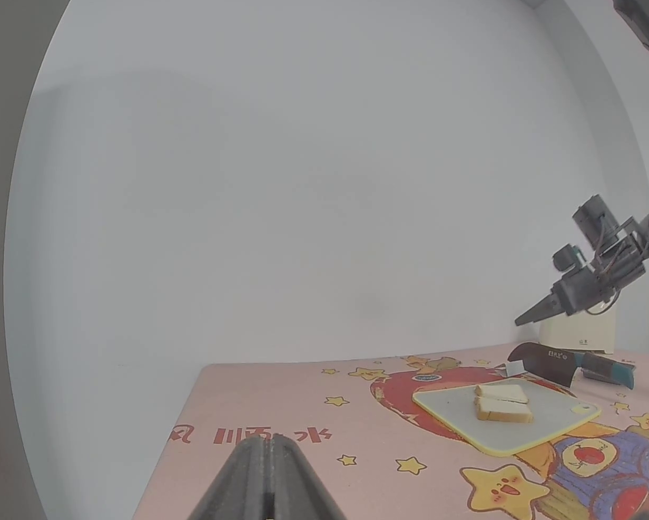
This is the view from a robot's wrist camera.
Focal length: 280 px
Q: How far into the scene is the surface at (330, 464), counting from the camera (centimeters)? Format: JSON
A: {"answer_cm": 22.9}
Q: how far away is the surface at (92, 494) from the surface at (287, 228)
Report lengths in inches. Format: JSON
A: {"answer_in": 34.9}
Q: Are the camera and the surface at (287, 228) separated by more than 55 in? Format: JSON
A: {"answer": false}
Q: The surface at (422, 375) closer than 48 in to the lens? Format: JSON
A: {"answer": true}
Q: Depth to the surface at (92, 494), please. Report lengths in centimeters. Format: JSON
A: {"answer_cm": 39.0}
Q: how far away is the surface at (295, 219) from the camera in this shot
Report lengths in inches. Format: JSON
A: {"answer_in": 25.8}
